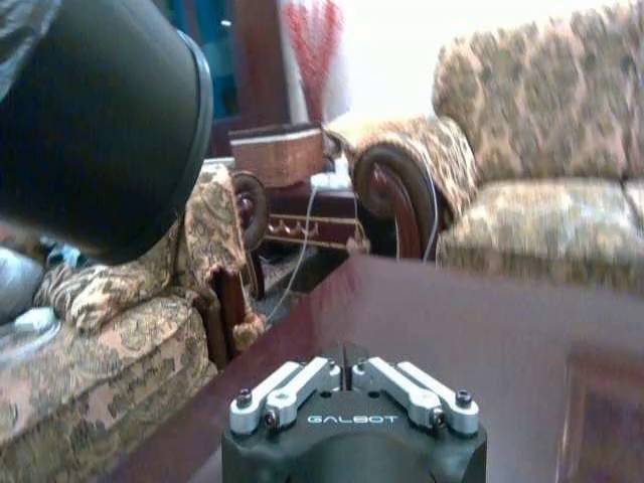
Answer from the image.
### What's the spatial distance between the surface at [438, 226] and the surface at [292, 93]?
163.4 centimeters

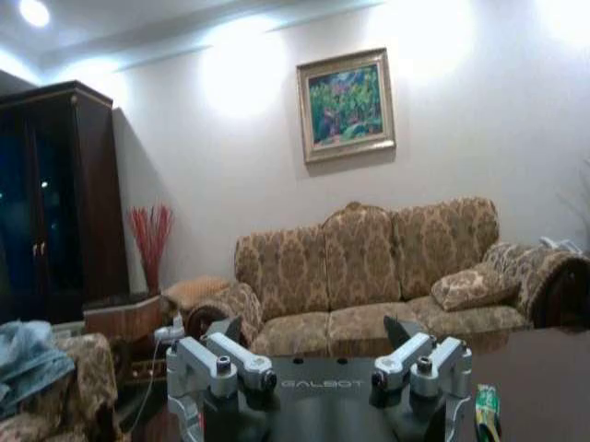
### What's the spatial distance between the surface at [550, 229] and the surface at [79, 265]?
387.6 centimeters

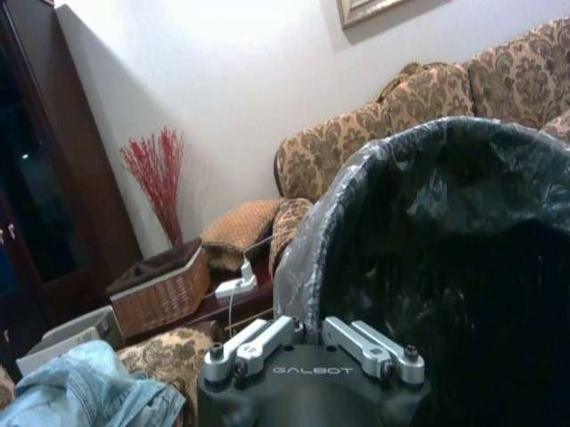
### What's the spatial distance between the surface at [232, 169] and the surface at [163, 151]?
47.1 centimeters

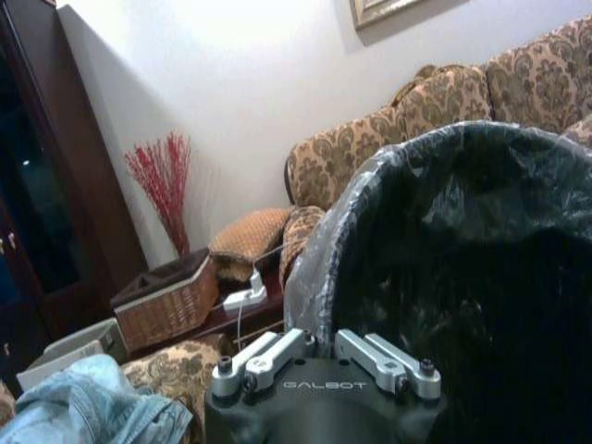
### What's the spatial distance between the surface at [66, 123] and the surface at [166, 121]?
54.7 centimeters

